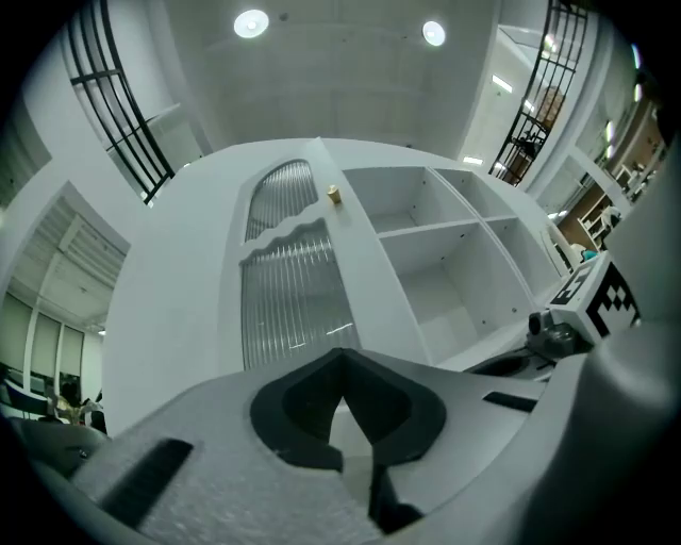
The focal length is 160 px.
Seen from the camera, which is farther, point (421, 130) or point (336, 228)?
point (421, 130)

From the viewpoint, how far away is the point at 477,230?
0.398m

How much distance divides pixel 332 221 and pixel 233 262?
0.682 ft

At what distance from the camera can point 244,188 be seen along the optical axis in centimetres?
42.3

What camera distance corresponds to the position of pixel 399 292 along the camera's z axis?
159 mm

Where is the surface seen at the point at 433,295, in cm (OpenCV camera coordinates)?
(33.0, 8.8, 52.8)

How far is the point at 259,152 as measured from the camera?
1194 mm

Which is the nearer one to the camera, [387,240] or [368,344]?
[368,344]

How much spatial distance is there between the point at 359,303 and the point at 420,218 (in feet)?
2.148

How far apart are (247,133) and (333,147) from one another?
3.166m

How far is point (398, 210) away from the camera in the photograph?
71.5 cm

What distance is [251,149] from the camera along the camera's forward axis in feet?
4.188

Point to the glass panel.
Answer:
(287, 287)

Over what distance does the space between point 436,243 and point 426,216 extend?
251 millimetres

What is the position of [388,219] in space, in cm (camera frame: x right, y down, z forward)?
(21.8, -23.7, 70.9)

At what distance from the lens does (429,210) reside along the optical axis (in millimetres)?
590

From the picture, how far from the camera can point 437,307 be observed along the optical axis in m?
0.507

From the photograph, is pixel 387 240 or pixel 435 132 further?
pixel 435 132
